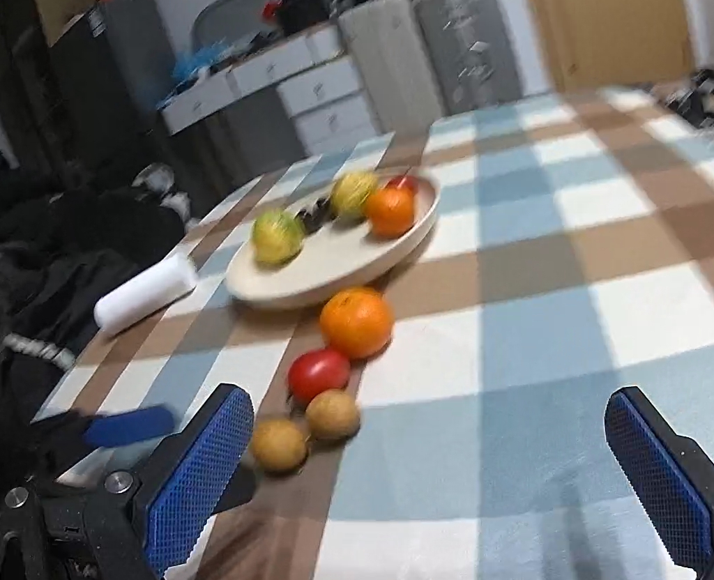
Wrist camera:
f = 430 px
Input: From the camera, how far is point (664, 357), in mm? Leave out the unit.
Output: 154
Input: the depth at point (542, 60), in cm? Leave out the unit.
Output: 190.9
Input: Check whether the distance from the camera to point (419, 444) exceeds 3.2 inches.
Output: Yes
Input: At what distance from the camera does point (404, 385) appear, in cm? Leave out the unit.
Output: 21.4
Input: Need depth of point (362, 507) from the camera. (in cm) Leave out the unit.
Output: 16.5
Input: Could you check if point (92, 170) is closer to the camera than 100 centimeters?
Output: No
